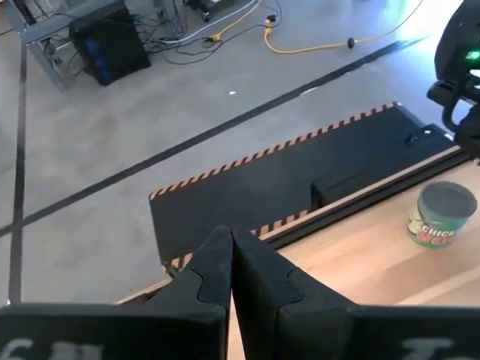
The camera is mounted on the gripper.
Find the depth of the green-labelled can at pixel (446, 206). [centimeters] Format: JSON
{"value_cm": 43.7}
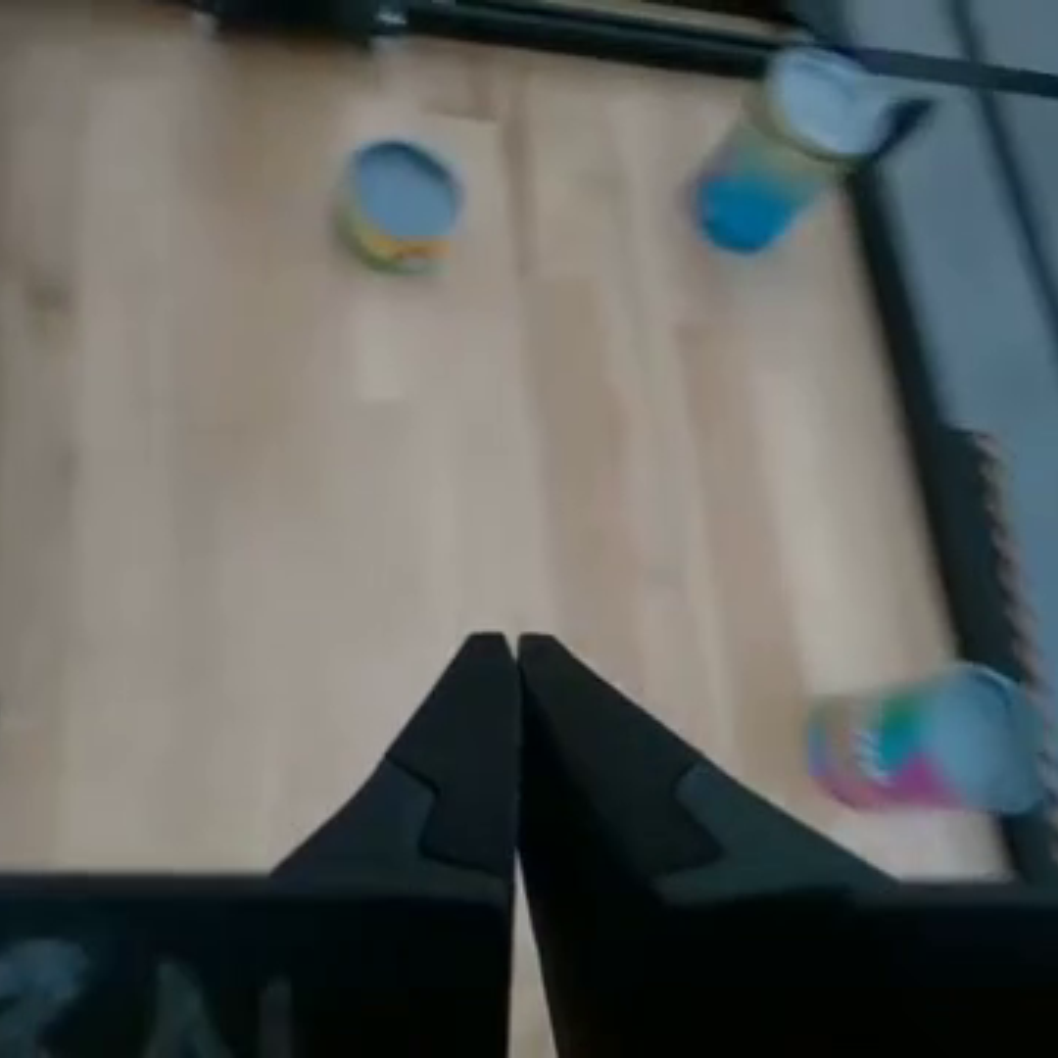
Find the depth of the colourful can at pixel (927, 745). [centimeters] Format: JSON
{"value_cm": 42.4}
